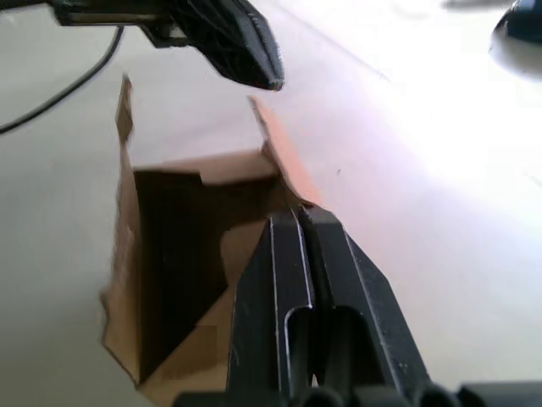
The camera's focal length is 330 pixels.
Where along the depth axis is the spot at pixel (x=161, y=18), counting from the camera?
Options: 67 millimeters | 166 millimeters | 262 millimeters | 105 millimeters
166 millimeters
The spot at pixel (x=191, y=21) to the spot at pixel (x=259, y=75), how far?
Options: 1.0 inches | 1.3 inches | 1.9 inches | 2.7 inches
1.9 inches
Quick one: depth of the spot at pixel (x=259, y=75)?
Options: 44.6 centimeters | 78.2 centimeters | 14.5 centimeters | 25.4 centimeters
14.5 centimeters
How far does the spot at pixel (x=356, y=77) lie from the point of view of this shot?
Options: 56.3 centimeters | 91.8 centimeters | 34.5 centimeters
34.5 centimeters
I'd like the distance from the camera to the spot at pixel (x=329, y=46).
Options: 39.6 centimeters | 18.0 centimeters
39.6 centimeters
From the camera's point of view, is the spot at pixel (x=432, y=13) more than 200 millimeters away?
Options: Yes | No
Yes
